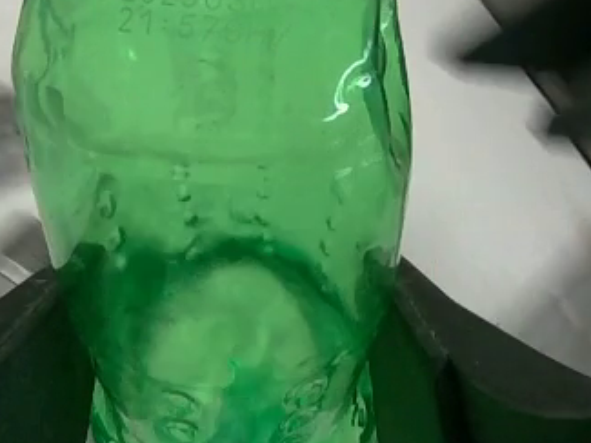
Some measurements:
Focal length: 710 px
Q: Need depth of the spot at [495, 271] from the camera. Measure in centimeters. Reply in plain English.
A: Along the camera's viewing axis, the spot at [495, 271] is 64.0 cm out.
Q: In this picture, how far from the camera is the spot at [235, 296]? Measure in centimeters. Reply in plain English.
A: The spot at [235, 296] lies at roughly 9.7 cm from the camera.
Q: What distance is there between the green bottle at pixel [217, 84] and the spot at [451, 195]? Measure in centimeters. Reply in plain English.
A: The actual distance between the green bottle at pixel [217, 84] and the spot at [451, 195] is close to 57.0 cm.
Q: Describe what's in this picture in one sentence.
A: A close-up of a translucent green plastic bottle between dark gripper fingers, with a blurry pale grey surface and dark shapes behind it.
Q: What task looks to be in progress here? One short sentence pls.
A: The gripper seems to be grasping or moving a bottle.
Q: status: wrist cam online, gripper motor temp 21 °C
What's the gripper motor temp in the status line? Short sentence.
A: The gripper motor temp is 21 °C.
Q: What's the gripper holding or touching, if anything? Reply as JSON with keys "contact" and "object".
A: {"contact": true, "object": "translucent green bottle"}
